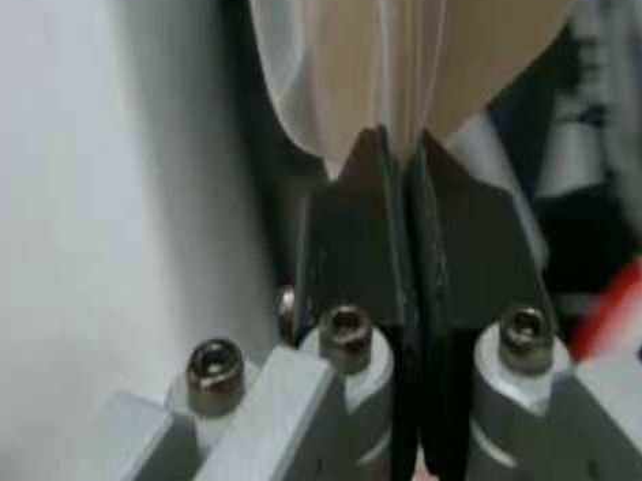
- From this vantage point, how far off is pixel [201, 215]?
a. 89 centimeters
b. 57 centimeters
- a
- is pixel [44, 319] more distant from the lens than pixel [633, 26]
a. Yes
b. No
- b
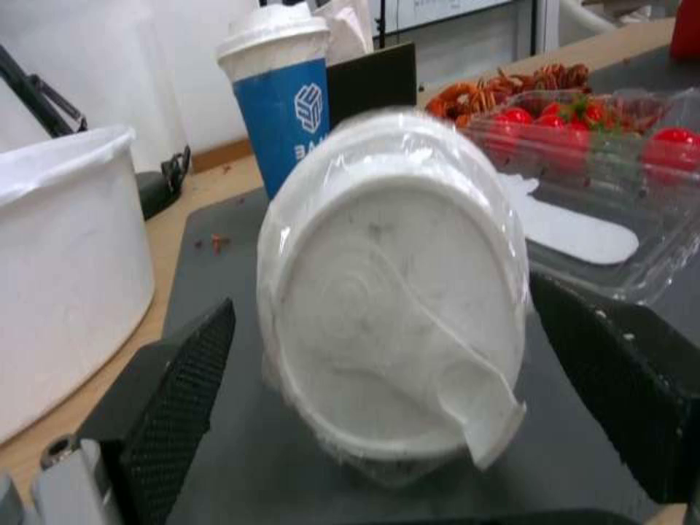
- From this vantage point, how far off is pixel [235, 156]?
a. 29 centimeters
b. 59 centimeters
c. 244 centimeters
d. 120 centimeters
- b
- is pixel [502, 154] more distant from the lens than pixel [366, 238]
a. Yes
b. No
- a
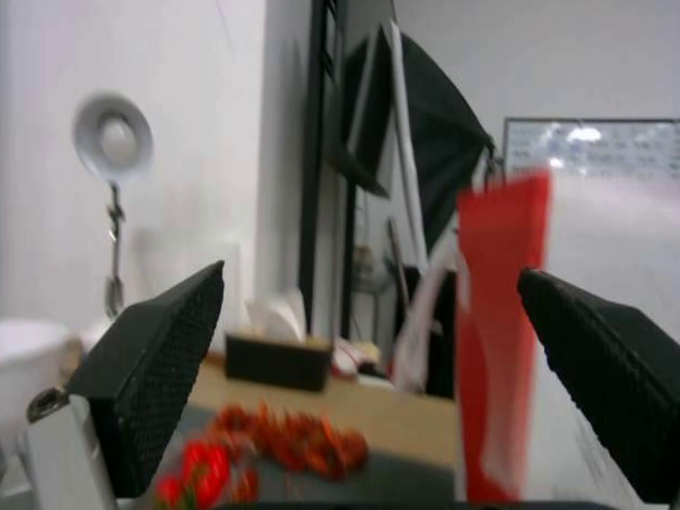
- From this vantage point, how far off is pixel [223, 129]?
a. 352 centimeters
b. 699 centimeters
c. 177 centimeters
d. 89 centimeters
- d
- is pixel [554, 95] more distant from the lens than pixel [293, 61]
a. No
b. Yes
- b
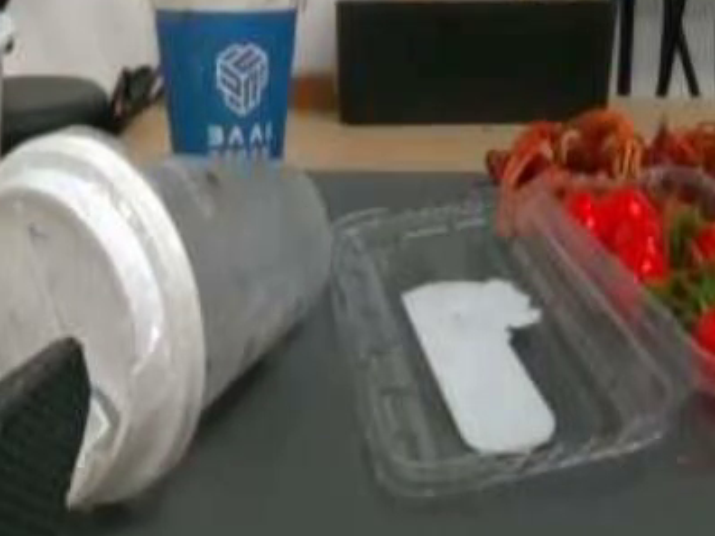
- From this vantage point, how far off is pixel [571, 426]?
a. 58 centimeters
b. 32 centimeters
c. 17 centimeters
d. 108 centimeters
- b
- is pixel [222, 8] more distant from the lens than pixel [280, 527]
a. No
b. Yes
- b
